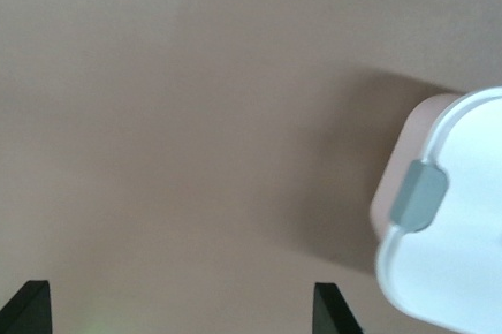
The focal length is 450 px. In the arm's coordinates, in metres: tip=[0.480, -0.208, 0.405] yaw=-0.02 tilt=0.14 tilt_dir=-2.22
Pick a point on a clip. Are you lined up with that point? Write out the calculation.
Clip: at (419, 197)
Where the gripper would land: (228, 121)
Offset right in the image ≈ 0.180 m
Offset up in the image ≈ -0.044 m
Image right, in the arm's axes = (cos(yaw), sin(yaw)) = (cos(-0.02), sin(-0.02)) = (1.000, -0.020)
Image up, in the arm's axes = (-sin(yaw), cos(yaw)) = (0.020, 1.000)
Move = offset right × image right + offset up × image up = 0.180 × (1.000, -0.020) + (-0.044) × (0.020, 1.000) = (0.179, -0.048) m
New position = tip + move = (0.480, -0.208) + (0.179, -0.048) = (0.659, -0.256) m
Length of the move = √(0.179² + (-0.048)²) = 0.185 m
Lined up (within 0.02 m)? 0.185 ≥ 0.02, so no
